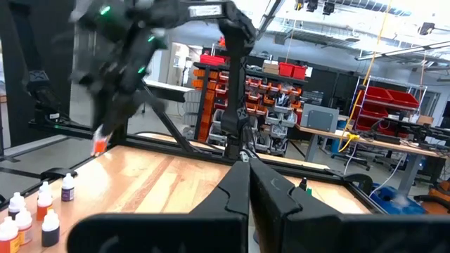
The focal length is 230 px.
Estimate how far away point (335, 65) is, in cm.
460.0
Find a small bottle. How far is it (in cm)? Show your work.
Location: (67, 192)
Opposite edges: (67, 173), (67, 201)
Apparent size = 201 - 173 = 28 px
Real size: about 5.0 cm
Depth = focal length * real size / apparent size = 230 * 5.0 / 28 = 41.1 cm
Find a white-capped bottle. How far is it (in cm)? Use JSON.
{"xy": [16, 206], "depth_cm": 31.5}
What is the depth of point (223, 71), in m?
2.47
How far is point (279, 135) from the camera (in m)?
2.30
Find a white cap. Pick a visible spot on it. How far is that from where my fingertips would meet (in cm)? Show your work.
Where the fingertips would meet: at (248, 166), depth: about 10.9 cm
White cap: at (50, 224), depth: about 29.6 cm
Forward = object depth - fingertip depth = 29.6 - 10.9 = 18.7 cm
Right of the fingertips: about -24.2 cm
Down from the fingertips: about 10.9 cm
Total distance = sqrt(forward^2 + right^2 + down^2) = sqrt(18.7^2 + (-24.2)^2 + 10.9^2) = 32.5 cm
